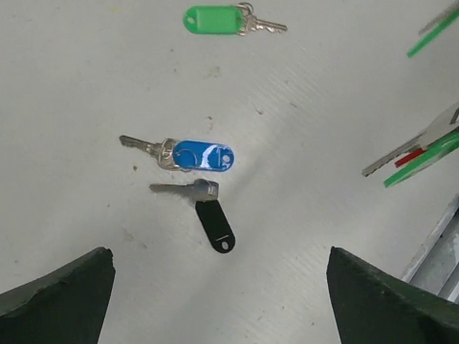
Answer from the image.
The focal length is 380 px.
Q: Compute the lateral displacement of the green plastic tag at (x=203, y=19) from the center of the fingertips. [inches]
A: left: 0.7 inches
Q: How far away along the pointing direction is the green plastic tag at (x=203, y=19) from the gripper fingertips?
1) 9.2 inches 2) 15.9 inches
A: 1
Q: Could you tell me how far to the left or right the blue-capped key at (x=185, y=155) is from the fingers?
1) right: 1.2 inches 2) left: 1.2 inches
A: 2
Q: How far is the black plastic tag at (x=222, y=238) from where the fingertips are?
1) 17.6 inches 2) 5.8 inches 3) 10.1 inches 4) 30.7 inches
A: 2
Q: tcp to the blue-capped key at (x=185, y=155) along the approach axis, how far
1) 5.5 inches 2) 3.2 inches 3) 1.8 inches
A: 1
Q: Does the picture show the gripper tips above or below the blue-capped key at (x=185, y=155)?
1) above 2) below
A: 2
